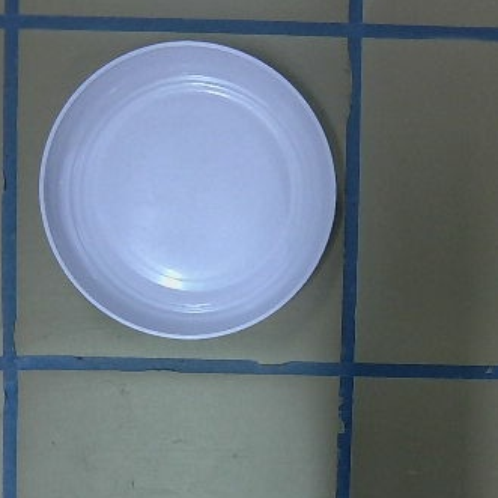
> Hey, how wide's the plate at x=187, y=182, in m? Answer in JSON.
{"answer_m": 0.202}
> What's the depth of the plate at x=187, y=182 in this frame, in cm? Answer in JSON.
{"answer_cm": 49.4}
